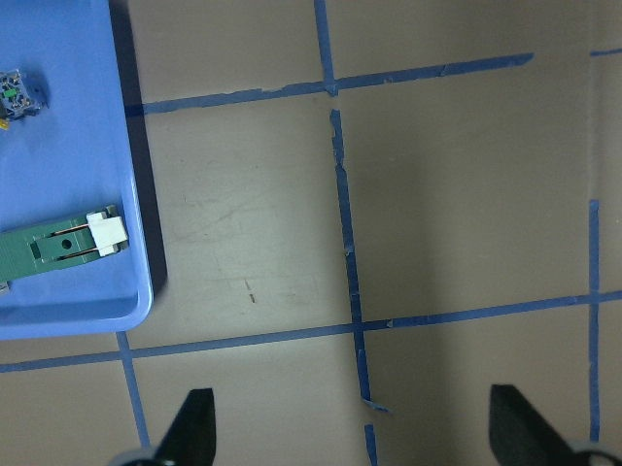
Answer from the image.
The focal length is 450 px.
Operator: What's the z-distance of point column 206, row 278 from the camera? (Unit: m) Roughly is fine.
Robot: Point column 206, row 278 appears at a camera distance of 0.44 m.
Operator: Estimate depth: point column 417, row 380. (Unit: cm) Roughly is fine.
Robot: Measured from the camera, point column 417, row 380 is 47 cm away.
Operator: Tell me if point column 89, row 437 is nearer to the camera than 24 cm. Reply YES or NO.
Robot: NO
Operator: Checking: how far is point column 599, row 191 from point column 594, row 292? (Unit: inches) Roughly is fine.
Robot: From point column 599, row 191 to point column 594, row 292 it is 4 in.
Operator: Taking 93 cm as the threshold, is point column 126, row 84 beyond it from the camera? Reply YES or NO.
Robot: NO
